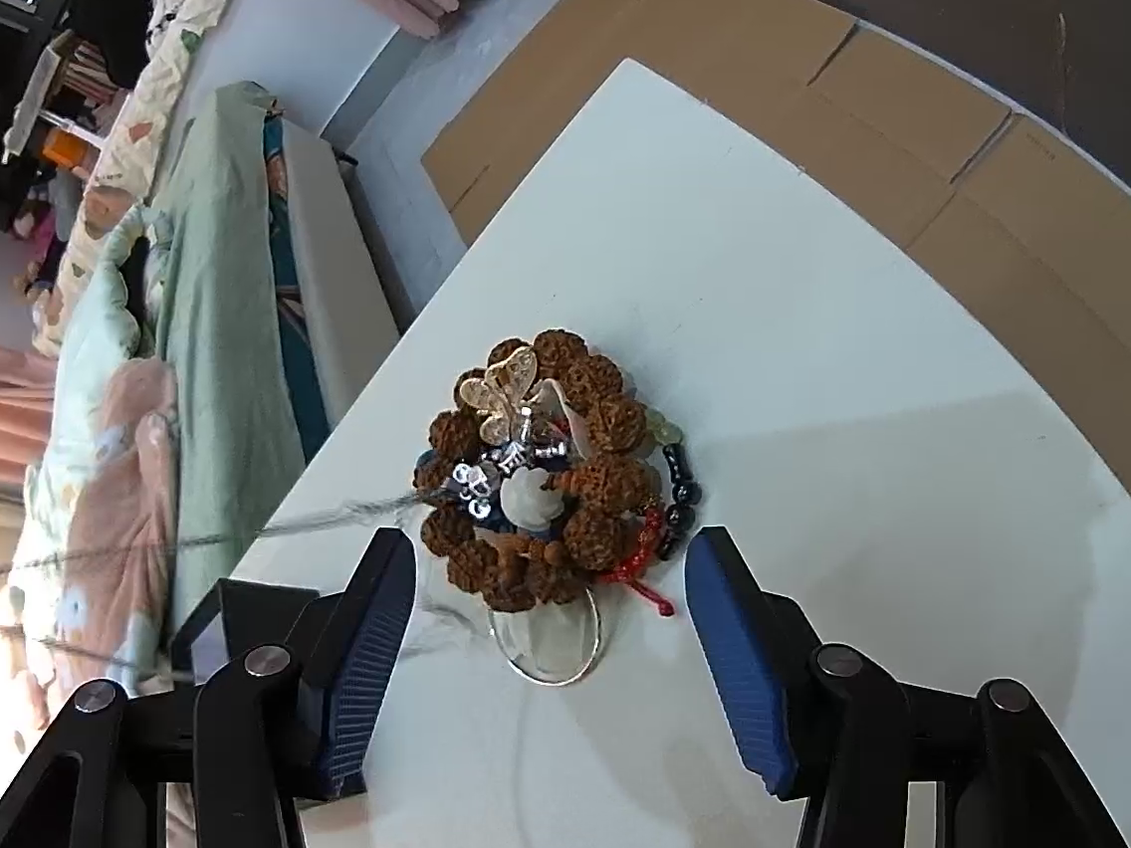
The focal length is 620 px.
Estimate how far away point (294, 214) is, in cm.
100.6
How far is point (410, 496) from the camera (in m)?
0.267
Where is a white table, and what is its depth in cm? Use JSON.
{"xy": [881, 498], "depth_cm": 13.6}
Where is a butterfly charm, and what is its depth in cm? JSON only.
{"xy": [498, 387], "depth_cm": 20.1}
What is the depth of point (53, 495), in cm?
89.1
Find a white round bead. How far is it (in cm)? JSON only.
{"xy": [528, 498], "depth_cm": 17.9}
